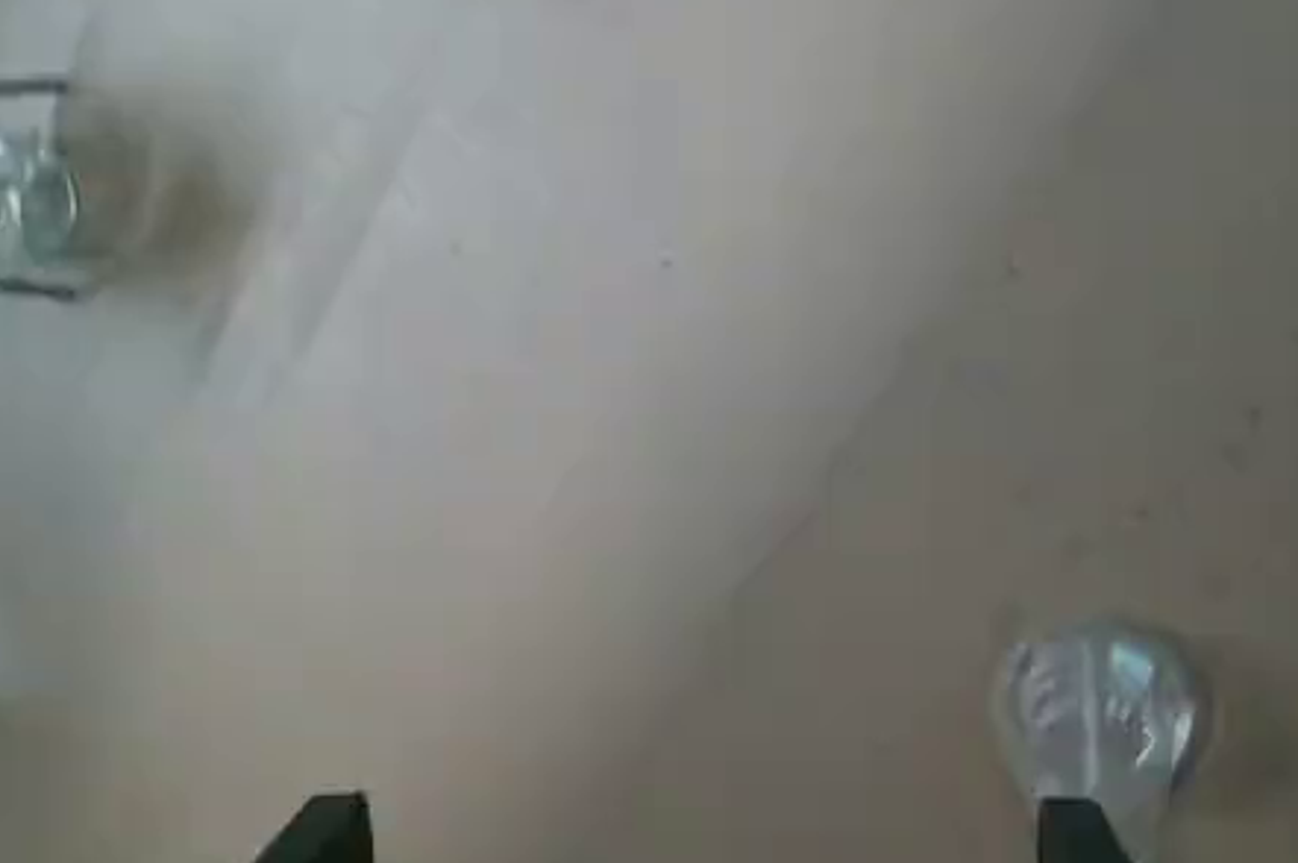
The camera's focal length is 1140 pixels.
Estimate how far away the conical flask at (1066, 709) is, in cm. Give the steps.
True span ≈ 9.2 cm
Edges: (997, 676), (1188, 767)
Span in the image = √((1188 - 997)² + (767 - 676)²) = 212 px
Depth = focal length · true span / span in the image = 1140 · 9.2 / 212 = 49.5 cm
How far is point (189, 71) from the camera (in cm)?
57.6
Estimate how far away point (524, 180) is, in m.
0.54
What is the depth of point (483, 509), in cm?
57.3
